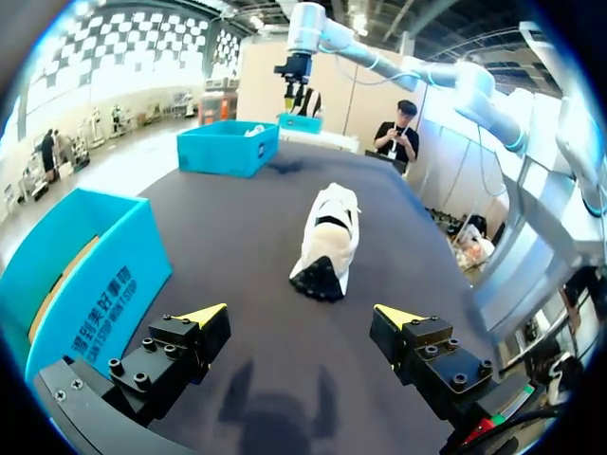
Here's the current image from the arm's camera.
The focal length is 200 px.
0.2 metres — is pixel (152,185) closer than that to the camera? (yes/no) no
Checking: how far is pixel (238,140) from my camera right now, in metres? 0.546 metres
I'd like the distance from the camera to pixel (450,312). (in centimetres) 29.5 centimetres
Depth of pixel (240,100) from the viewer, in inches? 92.4 inches
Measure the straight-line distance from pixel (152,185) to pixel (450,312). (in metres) 0.887 metres
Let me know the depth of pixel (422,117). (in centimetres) 169.0 centimetres
